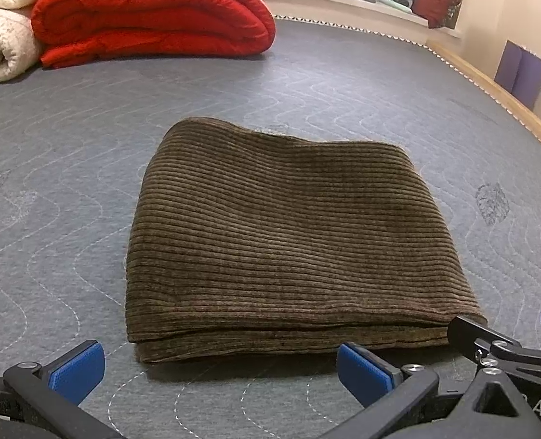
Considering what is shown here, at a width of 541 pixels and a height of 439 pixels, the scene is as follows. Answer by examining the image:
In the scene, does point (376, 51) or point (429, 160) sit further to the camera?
point (376, 51)

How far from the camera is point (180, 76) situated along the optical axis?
2.187ft

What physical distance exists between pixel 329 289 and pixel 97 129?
0.42 meters

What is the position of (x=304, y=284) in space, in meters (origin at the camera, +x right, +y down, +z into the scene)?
(0.025, 0.047, 0.259)

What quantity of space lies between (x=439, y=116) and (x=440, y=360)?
64.9 centimetres

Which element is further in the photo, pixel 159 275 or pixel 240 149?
pixel 240 149

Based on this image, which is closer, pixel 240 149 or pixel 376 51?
pixel 240 149

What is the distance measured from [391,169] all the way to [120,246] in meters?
0.28

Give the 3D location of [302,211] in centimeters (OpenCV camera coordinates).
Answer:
(2.8, -0.8, 31.9)

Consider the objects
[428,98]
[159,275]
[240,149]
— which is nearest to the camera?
[159,275]

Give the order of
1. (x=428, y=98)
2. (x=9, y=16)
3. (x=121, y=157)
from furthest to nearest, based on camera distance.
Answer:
(x=428, y=98)
(x=9, y=16)
(x=121, y=157)

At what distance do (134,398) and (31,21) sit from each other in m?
0.78

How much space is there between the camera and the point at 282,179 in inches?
13.04

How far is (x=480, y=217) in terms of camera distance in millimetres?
477

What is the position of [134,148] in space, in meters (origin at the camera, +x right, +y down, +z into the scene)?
(-0.179, -0.098, 0.446)

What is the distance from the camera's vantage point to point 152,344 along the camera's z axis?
0.717ft

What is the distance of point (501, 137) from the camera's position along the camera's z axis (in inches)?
30.62

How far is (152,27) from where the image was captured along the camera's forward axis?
2.206 ft

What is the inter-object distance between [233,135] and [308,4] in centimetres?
117.1

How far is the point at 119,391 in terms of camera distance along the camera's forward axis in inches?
8.53

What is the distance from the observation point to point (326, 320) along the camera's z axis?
24.4cm

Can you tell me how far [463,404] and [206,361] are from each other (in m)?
0.21

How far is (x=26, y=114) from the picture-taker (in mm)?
503
